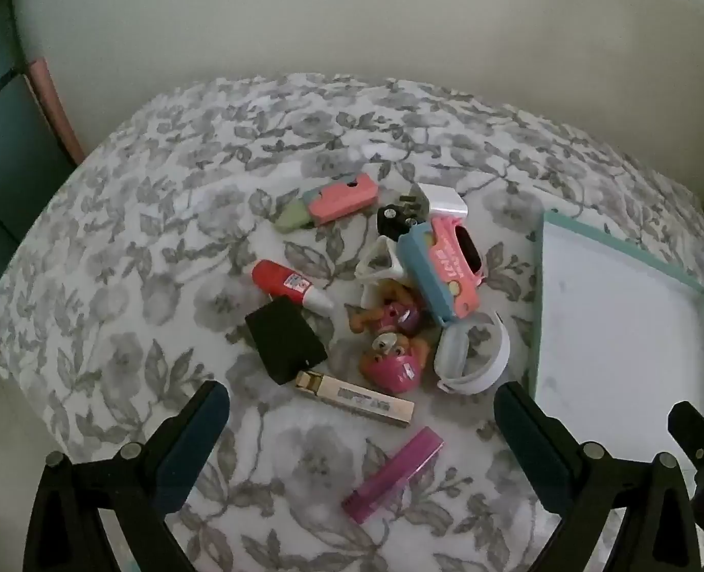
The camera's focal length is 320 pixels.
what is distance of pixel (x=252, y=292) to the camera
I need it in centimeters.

Depth: 26.2 centimetres.

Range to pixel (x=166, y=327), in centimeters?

I'd say 24.7 centimetres.

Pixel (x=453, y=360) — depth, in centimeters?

About 20.1 centimetres.

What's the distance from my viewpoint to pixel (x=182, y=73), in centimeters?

I'd estimate 57.5 centimetres.

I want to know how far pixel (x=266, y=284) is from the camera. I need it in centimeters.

Approximately 24.6 centimetres.

